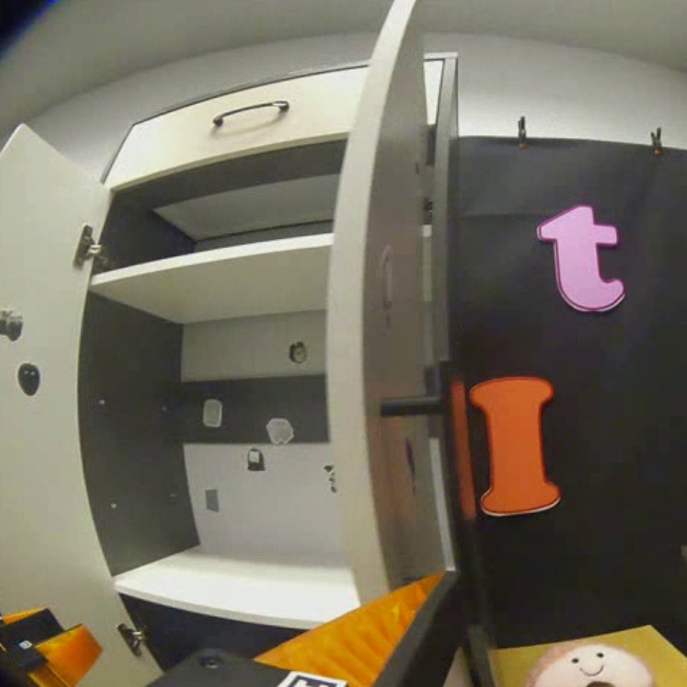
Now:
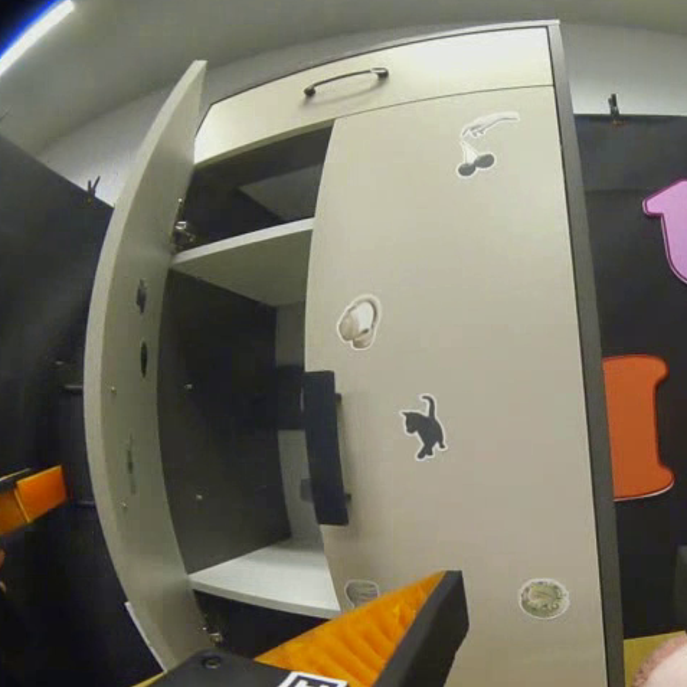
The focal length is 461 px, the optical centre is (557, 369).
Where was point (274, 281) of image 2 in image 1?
[187, 301]
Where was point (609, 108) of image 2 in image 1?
[518, 131]
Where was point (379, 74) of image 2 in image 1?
[280, 107]
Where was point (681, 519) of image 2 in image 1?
[565, 533]
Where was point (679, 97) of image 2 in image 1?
[595, 120]
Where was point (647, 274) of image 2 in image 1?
[536, 298]
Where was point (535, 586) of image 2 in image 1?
hidden
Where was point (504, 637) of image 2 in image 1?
hidden
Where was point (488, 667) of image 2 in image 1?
hidden
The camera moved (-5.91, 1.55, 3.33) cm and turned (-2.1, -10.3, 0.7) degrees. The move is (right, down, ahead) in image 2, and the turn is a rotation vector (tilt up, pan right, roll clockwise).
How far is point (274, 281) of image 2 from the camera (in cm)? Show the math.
Same point in image 1: (187, 301)
Lens distortion: too large to triangulate
Depth: about 57.6 cm
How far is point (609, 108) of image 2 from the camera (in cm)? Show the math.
Same point in image 1: (518, 131)
Lens distortion: too large to triangulate
Depth: about 109.3 cm
